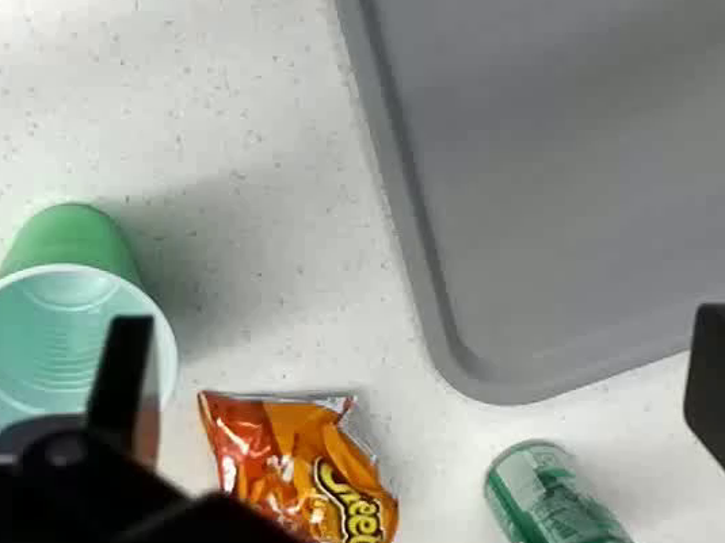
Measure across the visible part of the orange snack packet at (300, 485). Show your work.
Physical span ≈ 8.6 cm
Edges: (221, 484), (382, 487)
Span in pixels = √((382 − 221)² + (487 − 484)²) = 161 px
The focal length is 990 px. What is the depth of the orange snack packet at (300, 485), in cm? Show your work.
Depth = focal length × physical span / span in pixels = 990 × 8.6 / 161 = 52.9 cm
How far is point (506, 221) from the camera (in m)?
0.529
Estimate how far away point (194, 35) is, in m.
0.472
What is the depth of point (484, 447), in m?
0.588
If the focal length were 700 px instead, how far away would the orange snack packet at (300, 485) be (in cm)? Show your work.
Depth = focal length × physical span / span in pixels = 700 × 8.6 / 161 = 37.4 cm
